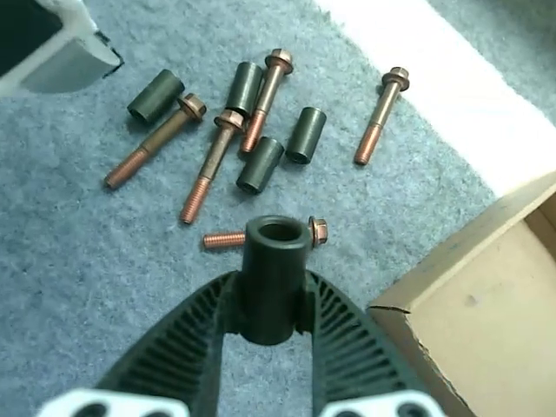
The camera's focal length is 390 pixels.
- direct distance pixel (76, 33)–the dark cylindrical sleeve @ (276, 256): 0.094 m.
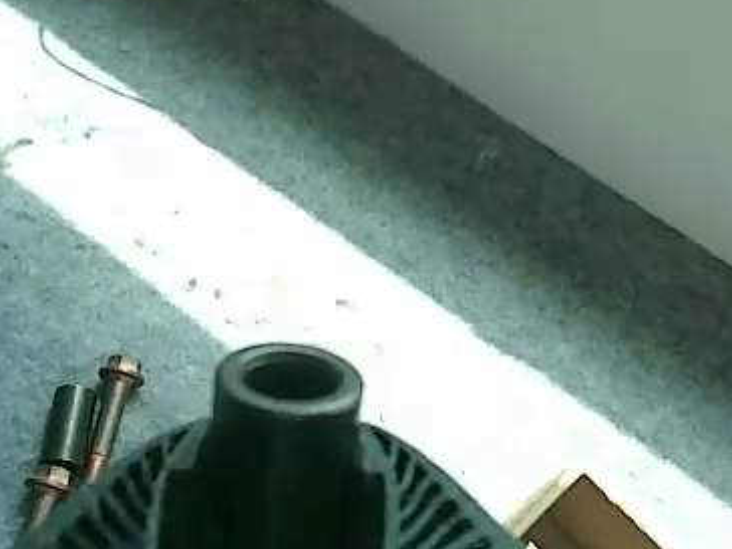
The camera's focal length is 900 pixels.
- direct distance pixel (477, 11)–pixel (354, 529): 0.440 m.
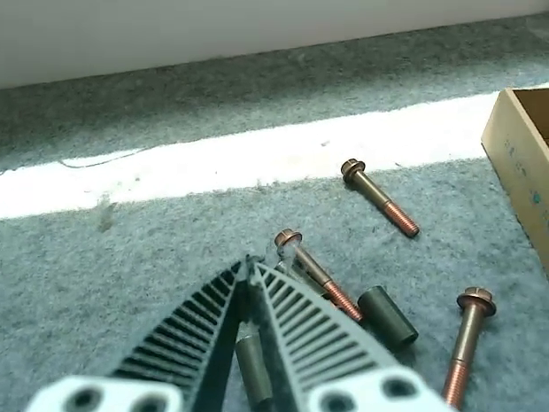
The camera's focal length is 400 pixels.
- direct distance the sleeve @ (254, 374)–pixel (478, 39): 0.440 m.
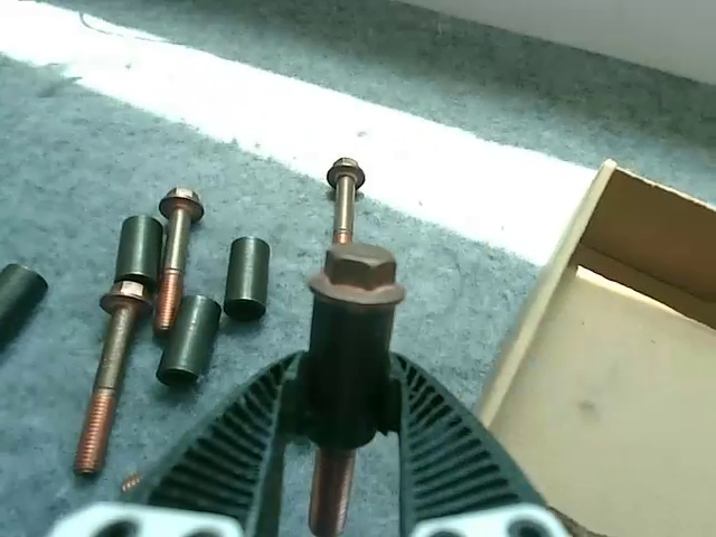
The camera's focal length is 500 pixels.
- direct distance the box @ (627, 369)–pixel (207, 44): 0.324 m.
